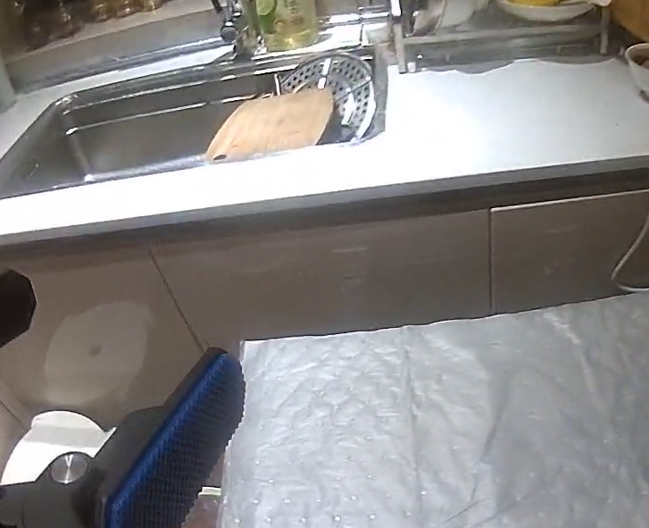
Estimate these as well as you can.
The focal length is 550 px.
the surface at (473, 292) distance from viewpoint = 730 mm.
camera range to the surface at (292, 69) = 1018 mm.
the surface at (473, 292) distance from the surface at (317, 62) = 545 mm.
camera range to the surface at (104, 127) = 1123 mm.
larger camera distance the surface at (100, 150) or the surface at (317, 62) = The surface at (100, 150).
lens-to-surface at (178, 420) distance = 99 mm.
